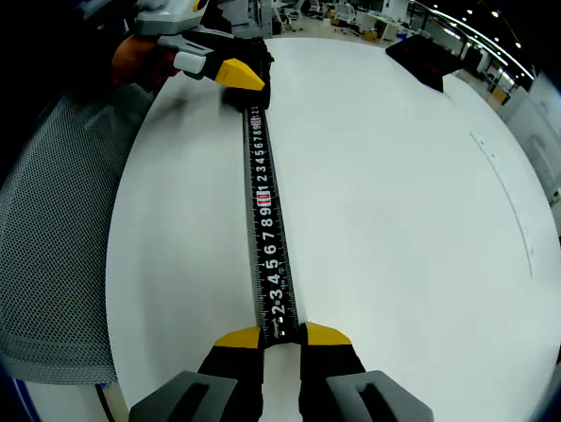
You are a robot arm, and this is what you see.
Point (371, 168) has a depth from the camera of 0.178 metres.
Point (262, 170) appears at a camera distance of 0.160 metres.
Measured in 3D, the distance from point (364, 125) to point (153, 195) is 0.242 metres.
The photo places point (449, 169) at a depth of 0.184 metres.
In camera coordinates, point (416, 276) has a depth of 0.132 metres.
